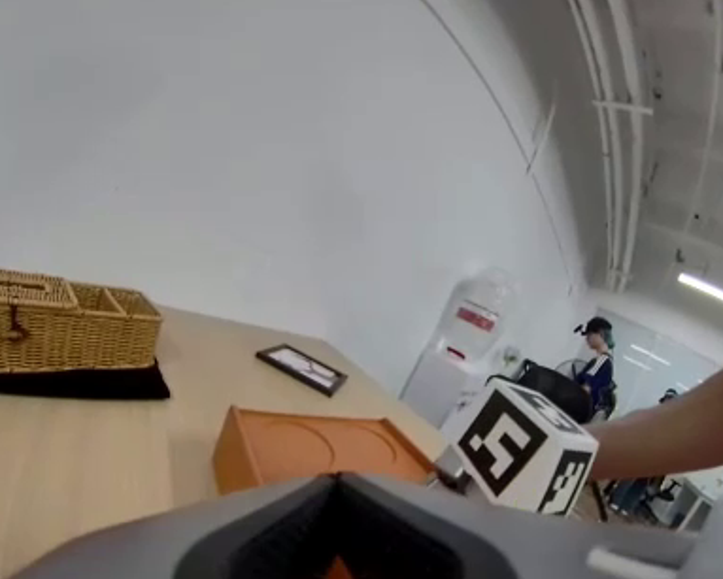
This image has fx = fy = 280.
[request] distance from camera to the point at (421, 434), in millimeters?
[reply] 586 mm.
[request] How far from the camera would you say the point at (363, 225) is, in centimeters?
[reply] 100.3 cm.
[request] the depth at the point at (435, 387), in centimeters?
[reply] 140.2 cm.
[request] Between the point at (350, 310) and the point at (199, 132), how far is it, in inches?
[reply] 29.6 in.
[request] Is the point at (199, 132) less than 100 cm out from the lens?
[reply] Yes.
